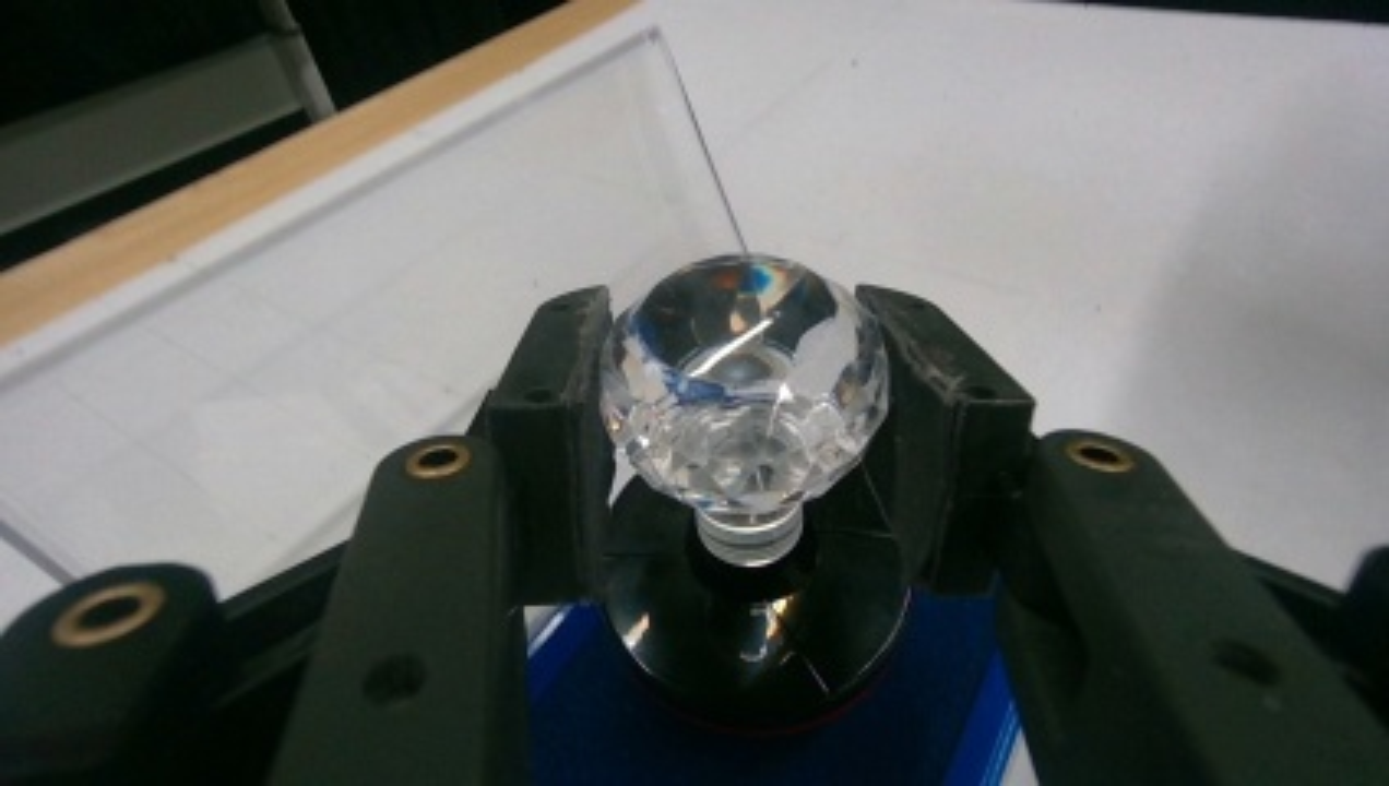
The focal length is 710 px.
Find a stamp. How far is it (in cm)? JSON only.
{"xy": [745, 492], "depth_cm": 8.4}
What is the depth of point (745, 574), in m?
0.099
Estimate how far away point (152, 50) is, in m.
1.245
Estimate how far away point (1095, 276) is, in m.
0.226
